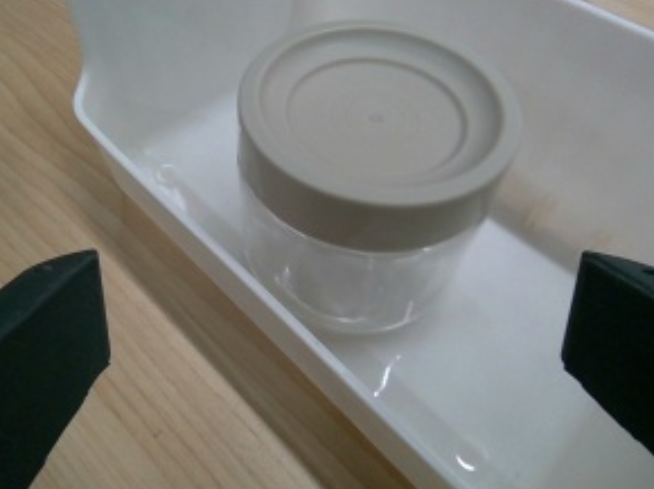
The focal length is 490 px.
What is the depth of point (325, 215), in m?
0.121
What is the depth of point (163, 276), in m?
0.207
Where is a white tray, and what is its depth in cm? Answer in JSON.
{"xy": [637, 181], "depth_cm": 18.1}
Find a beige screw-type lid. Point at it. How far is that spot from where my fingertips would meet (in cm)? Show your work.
Where the fingertips would meet: at (328, 269), depth ≈ 11.2 cm
Beige screw-type lid: at (379, 111), depth ≈ 14.3 cm
Ahead = object depth - fingertip depth = 14.3 - 11.2 = 3.1 cm
Right of the fingertips ≈ 1.7 cm
Down from the fingertips ≈ -4.4 cm
Distance = √(ahead² + right² + down²) = √(3.1² + 1.7² + (-4.4)²) = 5.6 cm
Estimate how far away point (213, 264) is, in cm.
16.9
